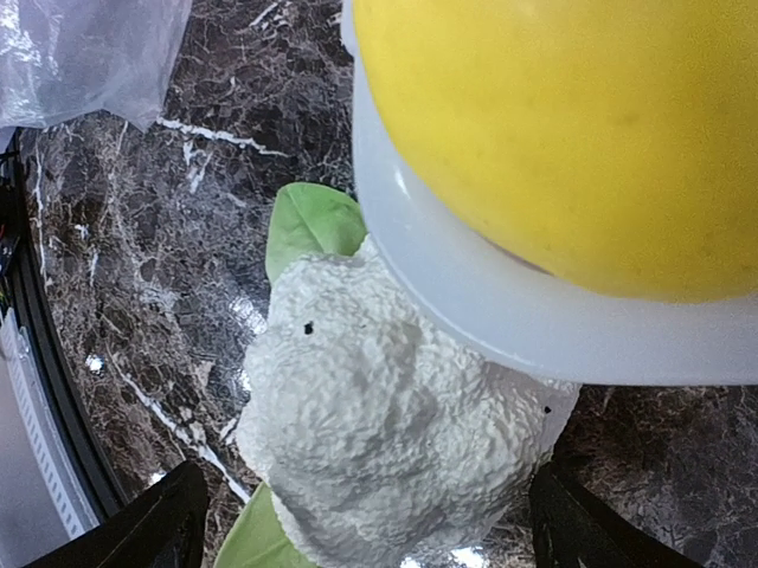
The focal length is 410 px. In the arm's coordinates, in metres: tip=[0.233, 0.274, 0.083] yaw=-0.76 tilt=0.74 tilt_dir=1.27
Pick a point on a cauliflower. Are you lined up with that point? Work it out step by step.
Cauliflower: pixel (391, 438)
Going straight down, the gripper lands at: (369, 490)
Error right in the picture ~ 0.007 m
Error up in the picture ~ 0.015 m
Picture right, in the arm's axes = (cos(yaw), sin(yaw)) = (cos(-0.76), sin(-0.76)) = (0.725, -0.689)
Picture up, in the arm's axes = (-sin(yaw), cos(yaw)) = (0.689, 0.725)
Move = error right * picture right + error up * picture up = 0.007 * (0.725, -0.689) + 0.015 * (0.689, 0.725) = (0.015, 0.006) m
Goal = tip + move = (0.233, 0.274) + (0.015, 0.006) = (0.248, 0.280) m
Distance to move = sqrt(0.015**2 + 0.006**2) = 0.016 m
Lined up (within 0.02 m)? 0.016 < 0.02, so yes
